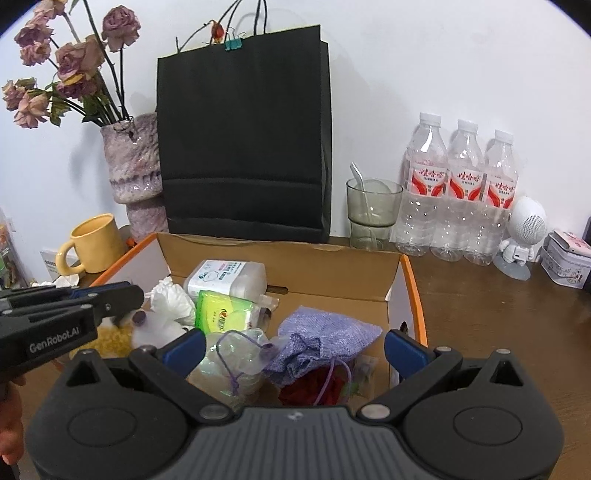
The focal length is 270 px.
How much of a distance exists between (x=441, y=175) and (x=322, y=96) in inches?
7.89

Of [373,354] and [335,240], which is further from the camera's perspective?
[335,240]

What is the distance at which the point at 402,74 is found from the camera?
31.5 centimetres

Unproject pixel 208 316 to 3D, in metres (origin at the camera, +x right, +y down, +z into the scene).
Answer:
(-0.089, 0.051, 0.266)

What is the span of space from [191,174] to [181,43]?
0.28 m

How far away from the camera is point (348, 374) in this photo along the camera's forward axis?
0.18 meters

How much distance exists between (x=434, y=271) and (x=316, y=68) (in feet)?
1.07

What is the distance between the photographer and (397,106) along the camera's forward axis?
34.7cm

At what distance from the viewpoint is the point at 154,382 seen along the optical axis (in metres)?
0.06

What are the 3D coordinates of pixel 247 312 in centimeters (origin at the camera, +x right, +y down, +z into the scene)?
(-4.7, 4.4, 25.5)

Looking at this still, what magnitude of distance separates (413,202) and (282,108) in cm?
22.8

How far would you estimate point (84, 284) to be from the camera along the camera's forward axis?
36.8 centimetres

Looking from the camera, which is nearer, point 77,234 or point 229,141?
point 229,141

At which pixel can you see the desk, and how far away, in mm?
(499, 314), 295 mm

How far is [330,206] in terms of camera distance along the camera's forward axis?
419 mm

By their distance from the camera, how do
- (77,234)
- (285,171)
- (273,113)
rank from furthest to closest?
(77,234) > (285,171) > (273,113)

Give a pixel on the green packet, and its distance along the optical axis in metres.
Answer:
(225, 314), 0.260 metres

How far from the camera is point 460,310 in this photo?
12.20 inches

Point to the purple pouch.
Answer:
(325,338)

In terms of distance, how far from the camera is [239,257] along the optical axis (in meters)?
0.33
